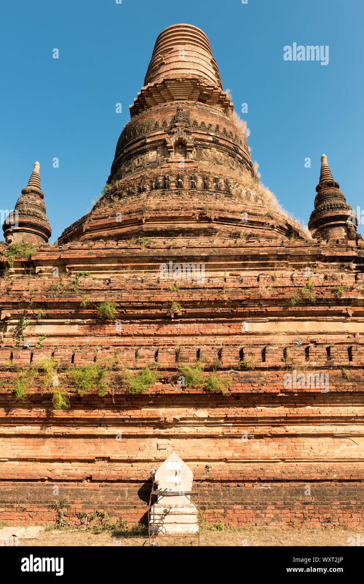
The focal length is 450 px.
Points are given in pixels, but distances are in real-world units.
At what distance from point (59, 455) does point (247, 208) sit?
992 cm

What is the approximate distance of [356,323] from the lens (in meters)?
10.5

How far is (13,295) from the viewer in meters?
10.6

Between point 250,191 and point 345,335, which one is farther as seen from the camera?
point 250,191

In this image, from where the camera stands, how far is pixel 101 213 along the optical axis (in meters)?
15.5

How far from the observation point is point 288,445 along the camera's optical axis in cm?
862

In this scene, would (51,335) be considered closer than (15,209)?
Yes

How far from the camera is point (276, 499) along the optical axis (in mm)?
8133

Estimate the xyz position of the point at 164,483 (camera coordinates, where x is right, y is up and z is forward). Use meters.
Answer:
(-0.30, -3.32, 7.85)

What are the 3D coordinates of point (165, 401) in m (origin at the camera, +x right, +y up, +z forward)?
(-0.32, -2.13, 8.82)

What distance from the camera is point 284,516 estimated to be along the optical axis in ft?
26.1

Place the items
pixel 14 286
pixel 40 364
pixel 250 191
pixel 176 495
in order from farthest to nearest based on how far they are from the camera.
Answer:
1. pixel 250 191
2. pixel 14 286
3. pixel 40 364
4. pixel 176 495

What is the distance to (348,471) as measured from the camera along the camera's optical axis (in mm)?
8438

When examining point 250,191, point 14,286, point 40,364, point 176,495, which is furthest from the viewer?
point 250,191

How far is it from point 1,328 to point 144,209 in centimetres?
593

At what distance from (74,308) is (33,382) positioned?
7.34 ft

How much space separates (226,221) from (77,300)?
5.93 metres

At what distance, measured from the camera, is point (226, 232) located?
45.4 ft

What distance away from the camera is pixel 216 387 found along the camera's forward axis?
28.5ft

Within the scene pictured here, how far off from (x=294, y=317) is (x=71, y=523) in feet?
20.6

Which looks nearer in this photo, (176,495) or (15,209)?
(176,495)

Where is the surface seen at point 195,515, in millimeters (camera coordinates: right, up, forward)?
(221, -3686, 7461)

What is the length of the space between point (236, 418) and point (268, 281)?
3538 millimetres
